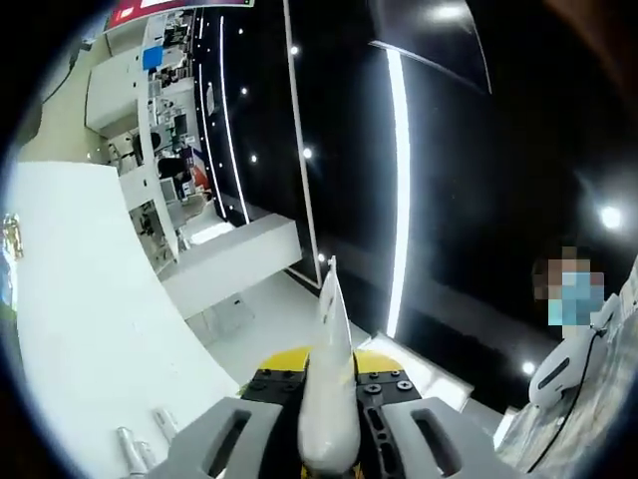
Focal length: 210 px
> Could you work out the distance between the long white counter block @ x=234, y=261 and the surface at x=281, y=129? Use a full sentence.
A straight line from the long white counter block @ x=234, y=261 to the surface at x=281, y=129 would be 208 cm long.
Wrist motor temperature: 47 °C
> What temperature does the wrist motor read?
The wrist motor reads 47 °C.
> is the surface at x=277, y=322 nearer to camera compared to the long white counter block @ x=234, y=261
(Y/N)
N
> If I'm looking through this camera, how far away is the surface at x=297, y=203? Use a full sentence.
The depth of the surface at x=297, y=203 is 317 cm.
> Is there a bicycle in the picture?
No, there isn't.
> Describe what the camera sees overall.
This is a tilted, wide-angle view of a bright indoor room with a black ceiling, strips of light and white furniture. A gripper at the bottom of the picture has a pale, pointed object in front of it. A broad white surface fills the left side, and desks with cluttered items are farther back.
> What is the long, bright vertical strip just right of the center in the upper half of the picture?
It is a strip light on the dark ceiling.
